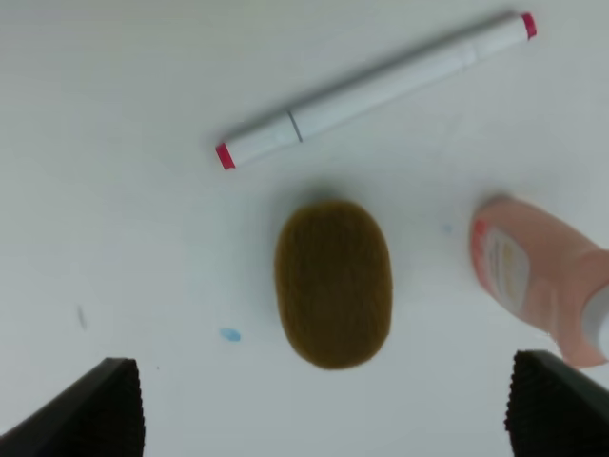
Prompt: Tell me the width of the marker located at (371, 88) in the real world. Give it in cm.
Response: 1.3 cm

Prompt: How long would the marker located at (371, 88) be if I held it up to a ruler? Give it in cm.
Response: Probably 15.1 cm.

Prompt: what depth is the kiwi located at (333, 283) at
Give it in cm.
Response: I'd estimate 24.8 cm.

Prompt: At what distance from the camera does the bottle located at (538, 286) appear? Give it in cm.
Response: Estimated at 23.0 cm.

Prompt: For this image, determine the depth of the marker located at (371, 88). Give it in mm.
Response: The depth is 255 mm.

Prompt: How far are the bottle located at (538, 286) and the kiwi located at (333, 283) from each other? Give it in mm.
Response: Estimated: 82 mm.

